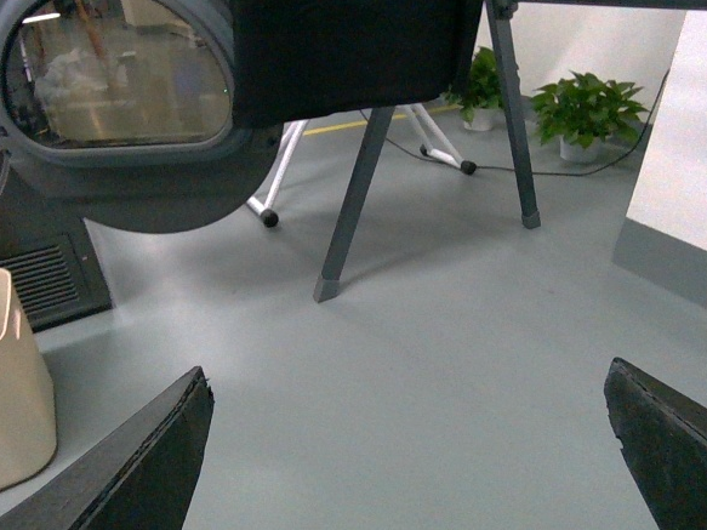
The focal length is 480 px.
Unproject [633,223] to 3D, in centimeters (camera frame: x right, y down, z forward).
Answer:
(68.4, -10.1, 116.6)

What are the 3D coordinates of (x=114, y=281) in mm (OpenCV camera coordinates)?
(-569, 40, 1148)

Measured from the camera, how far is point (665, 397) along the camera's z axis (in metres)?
0.084

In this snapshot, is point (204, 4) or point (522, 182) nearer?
point (204, 4)

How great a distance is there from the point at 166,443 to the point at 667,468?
8.5 centimetres

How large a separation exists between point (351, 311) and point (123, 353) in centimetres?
46.1

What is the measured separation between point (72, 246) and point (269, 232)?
501 millimetres

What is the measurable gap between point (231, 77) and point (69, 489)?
0.748m

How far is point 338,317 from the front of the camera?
101.6 centimetres

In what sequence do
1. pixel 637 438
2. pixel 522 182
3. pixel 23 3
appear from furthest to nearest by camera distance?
1. pixel 522 182
2. pixel 23 3
3. pixel 637 438

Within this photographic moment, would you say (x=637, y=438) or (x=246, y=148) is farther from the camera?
(x=246, y=148)

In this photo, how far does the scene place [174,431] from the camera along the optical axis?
0.082 meters

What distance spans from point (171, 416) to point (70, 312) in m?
1.128

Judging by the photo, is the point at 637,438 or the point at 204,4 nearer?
the point at 637,438

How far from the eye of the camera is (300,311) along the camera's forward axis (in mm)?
1041

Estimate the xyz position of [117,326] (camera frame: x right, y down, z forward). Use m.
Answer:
(-0.494, 0.129, 1.006)

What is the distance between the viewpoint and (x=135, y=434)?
0.078m

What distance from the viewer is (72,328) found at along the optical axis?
1004mm

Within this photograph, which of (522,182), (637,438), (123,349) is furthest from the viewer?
(522,182)

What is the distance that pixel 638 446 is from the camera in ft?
0.288

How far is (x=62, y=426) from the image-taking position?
81.1 centimetres

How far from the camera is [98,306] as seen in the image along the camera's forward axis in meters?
1.068
